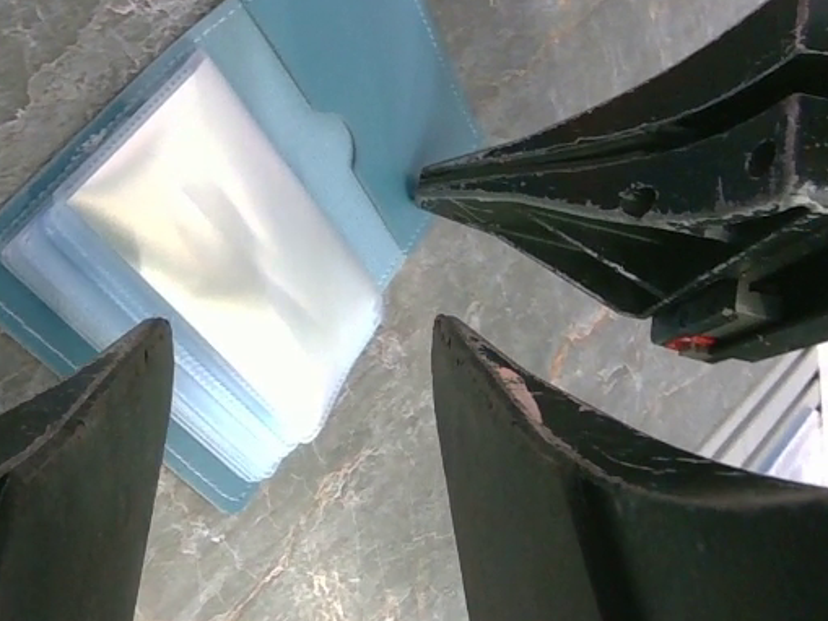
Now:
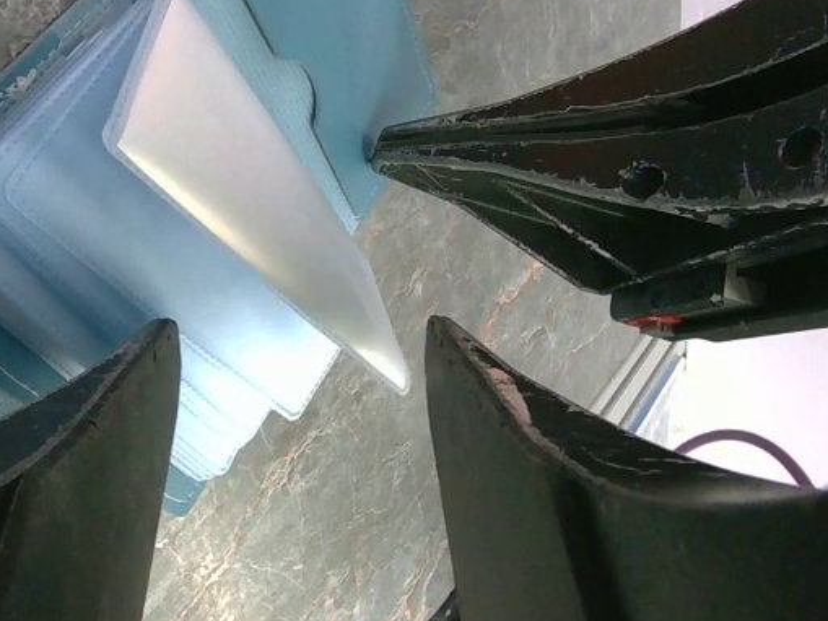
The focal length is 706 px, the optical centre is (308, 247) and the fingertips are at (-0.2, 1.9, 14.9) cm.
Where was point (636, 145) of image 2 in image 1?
[634, 168]
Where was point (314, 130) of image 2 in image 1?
[355, 173]
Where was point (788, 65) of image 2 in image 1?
[759, 87]
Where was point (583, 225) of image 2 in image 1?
[606, 248]
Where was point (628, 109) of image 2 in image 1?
[629, 137]
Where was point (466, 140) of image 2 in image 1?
[490, 174]
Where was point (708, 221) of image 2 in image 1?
[707, 237]
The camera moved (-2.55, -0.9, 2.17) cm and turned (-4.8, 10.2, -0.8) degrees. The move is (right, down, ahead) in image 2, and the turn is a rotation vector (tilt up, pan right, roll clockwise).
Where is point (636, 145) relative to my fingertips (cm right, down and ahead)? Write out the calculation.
Match in image 1: (634, 168)
Lens distortion: small
Corrected for the turn = (634, 168) rotated by (4.8, -10.2, 0.8) degrees = (496, 118)
Disparity in x = 496 − 636 = -140 px
Pixels from centre = 496 − 308 = 188 px
Depth = (focal length × move right − pixels from centre × move ahead) / disparity = (706 × (-2.55) − 188 × 2.17) / (-140) = (-1800.3 − 407.96) / (-140) = -2208.26 / (-140) = 15.8 cm
Right of the camera = (x − centre x) × depth / focal length = (636 − 308) × 15.8 / 706 = 7.3 cm
Down from the camera = (y − centre y) × depth / focal length = (145 − 247) × 15.8 / 706 = -2.3 cm
From the fingertips = (right, down, depth) − fingertips = (7.3, -2.3, 15.8) − (-0.2, 1.9, 14.9) = (7.5, -4.2, 0.9) cm
If I closed now, would that point be between the fingertips? no
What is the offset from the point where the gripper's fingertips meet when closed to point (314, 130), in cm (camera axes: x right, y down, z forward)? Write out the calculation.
Match in image 1: (355, 173)
Lens distortion: small
Corrected for the turn = (355, 173) rotated by (4.8, -10.2, 0.8) degrees = (230, 112)
Disparity in x = 230 − 314 = -84 px
Pixels from centre = 230 − 308 = -78 px
Depth = (focal length × move right − pixels from centre × move ahead) / disparity = (706 × (-2.55) − (-78) × 2.17) / (-84) = (-1800.3 − (-169.26)) / (-84) = -1631.04 / (-84) = 19.4 cm
Right of the camera = (x − centre x) × depth / focal length = (314 − 308) × 19.4 / 706 = 0.2 cm
Down from the camera = (y − centre y) × depth / focal length = (130 − 247) × 19.4 / 706 = -3.2 cm
From the fingertips = (right, down, depth) − fingertips = (0.2, -3.2, 19.4) − (-0.2, 1.9, 14.9) = (0.4, -5.1, 4.5) cm
If I closed now, would that point be between the fingertips? no
